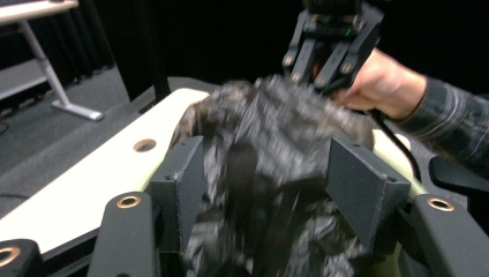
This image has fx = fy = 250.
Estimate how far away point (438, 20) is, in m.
1.036
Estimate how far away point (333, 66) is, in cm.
19.6
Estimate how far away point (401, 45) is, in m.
1.134
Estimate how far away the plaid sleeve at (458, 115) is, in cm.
29.9
